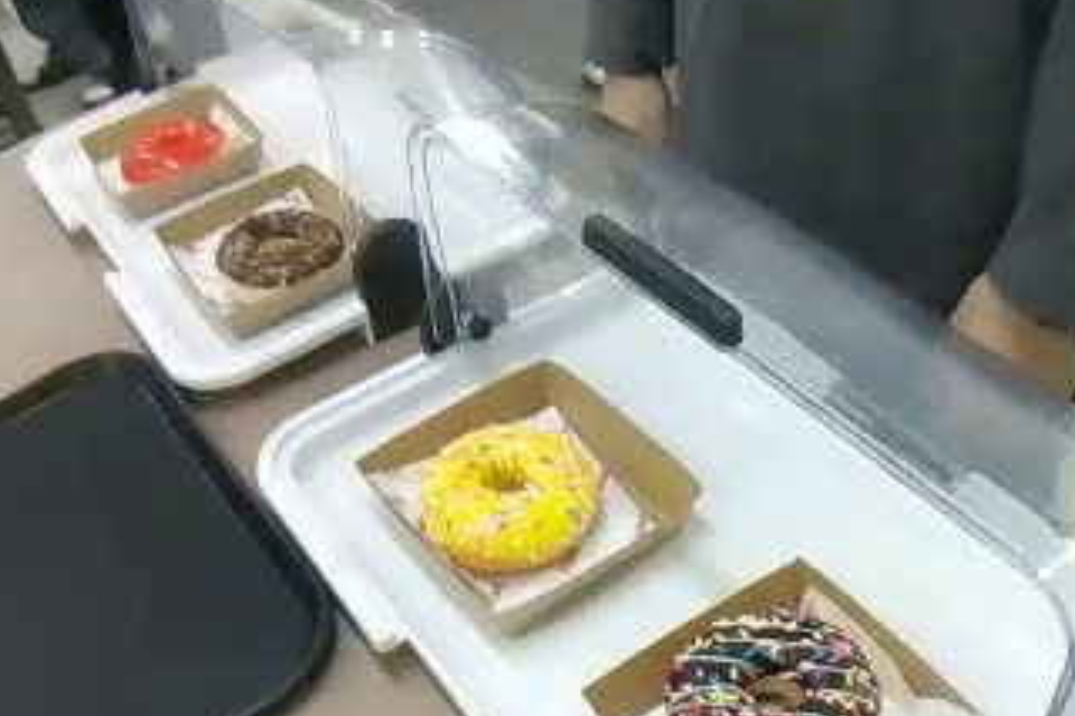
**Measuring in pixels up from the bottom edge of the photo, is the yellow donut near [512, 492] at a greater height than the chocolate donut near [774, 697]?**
yes

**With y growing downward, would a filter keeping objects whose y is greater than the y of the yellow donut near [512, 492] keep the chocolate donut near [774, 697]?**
yes

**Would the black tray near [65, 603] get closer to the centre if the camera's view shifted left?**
yes

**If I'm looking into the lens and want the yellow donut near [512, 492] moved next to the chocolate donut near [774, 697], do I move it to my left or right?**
left

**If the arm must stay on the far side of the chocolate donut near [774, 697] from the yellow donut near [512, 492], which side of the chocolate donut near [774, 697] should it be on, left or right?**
right

